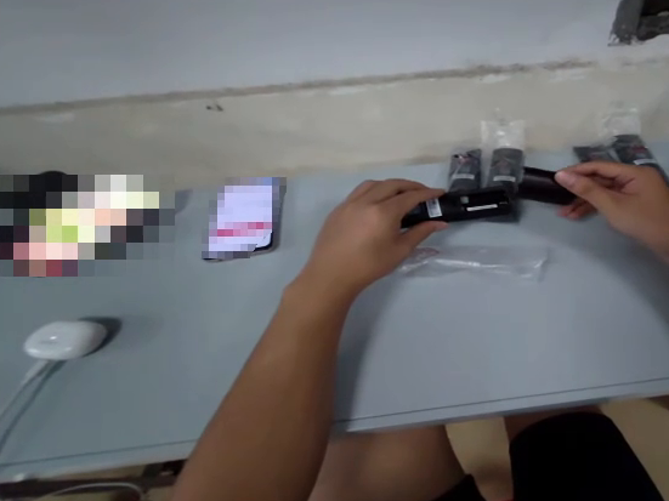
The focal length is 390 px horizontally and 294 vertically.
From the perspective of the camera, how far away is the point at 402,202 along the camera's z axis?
333mm

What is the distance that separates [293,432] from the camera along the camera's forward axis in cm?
29.0

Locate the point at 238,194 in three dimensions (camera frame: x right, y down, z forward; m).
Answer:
(-0.107, -0.093, 0.532)

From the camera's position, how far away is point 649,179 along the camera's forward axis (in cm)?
26.1

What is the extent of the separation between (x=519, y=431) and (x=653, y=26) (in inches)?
27.16

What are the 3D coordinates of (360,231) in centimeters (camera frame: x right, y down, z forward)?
(2.2, -2.1, 32.7)

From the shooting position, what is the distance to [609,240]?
35.1 centimetres

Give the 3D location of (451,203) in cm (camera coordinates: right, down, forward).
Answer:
(11.2, -6.2, 37.1)

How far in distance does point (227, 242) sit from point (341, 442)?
29.0 cm

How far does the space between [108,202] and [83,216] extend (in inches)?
1.11

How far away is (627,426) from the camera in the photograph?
81.2 centimetres

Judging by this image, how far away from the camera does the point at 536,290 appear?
345 mm

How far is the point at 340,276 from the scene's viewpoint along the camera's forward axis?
0.329m

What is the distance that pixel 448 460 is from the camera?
1.324 ft

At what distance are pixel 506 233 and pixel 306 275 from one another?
21.8 cm

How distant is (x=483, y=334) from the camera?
0.337 metres
